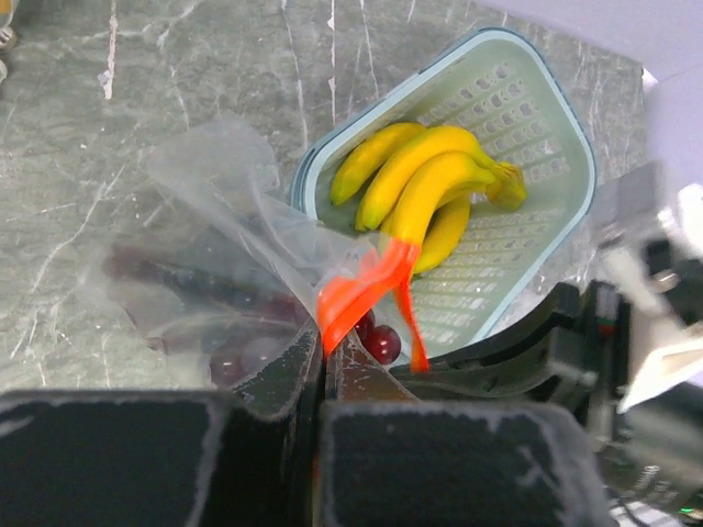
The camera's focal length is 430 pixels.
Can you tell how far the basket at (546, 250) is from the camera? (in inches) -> About 15.2 inches.
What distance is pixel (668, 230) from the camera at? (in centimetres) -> Maybe 12.4 centimetres.
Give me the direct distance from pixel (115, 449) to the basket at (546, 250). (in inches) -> About 15.8 inches.
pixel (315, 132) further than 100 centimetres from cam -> nope
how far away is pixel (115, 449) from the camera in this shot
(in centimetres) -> I'd say 3.8 centimetres.
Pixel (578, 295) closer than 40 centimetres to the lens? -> yep
